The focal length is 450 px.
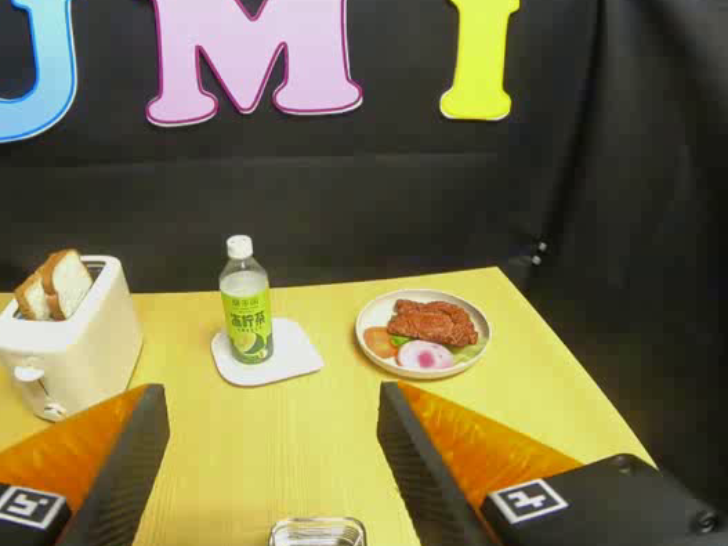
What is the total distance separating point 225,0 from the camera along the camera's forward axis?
54.6 cm

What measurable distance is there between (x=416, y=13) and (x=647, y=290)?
2.493 ft

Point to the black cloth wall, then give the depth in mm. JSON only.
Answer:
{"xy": [265, 187], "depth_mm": 759}

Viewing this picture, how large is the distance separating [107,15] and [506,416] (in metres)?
0.866

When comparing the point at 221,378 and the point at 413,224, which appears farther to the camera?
the point at 413,224

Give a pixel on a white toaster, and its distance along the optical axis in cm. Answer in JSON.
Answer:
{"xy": [69, 339], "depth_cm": 40.5}

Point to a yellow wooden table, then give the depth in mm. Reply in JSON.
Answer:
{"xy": [265, 449], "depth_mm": 477}

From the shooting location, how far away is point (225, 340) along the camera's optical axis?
0.645 m

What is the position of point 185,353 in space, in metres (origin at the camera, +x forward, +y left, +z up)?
(0.627, 0.257, -0.143)

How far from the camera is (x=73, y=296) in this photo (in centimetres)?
47.5

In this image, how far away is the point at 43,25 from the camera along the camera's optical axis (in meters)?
0.474

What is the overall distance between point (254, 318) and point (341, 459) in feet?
0.747

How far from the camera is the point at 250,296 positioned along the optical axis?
1.773 feet

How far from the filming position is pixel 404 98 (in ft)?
2.385

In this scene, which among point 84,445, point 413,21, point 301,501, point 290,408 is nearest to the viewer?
point 84,445

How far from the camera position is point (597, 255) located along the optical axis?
923 millimetres

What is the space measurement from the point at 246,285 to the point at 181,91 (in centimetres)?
38.0

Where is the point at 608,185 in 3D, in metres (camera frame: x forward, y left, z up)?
(0.867, -0.540, 0.191)

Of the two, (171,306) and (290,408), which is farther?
(171,306)

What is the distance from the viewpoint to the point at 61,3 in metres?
0.461

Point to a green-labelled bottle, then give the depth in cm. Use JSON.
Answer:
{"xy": [246, 302], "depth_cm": 54.2}

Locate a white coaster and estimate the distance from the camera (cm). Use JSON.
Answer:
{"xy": [292, 355], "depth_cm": 62.2}
